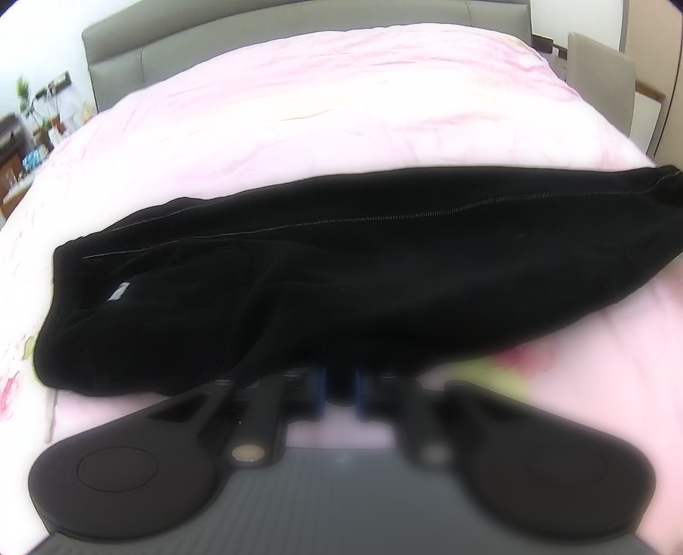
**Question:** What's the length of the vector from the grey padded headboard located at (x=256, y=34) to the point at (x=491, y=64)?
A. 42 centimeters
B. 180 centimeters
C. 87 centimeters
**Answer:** C

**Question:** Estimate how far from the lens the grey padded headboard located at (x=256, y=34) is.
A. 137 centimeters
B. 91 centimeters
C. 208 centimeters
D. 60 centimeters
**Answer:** B

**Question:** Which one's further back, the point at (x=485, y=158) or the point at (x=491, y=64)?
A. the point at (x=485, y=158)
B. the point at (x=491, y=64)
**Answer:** B

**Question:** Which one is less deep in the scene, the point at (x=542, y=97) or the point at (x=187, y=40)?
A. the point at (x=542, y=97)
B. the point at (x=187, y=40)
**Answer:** A

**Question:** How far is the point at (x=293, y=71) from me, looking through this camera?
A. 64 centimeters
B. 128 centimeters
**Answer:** A

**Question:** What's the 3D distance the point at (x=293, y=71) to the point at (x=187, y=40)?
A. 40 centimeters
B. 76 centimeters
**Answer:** B

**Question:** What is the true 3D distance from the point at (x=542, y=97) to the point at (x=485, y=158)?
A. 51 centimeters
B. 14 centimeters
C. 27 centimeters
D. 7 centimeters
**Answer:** A

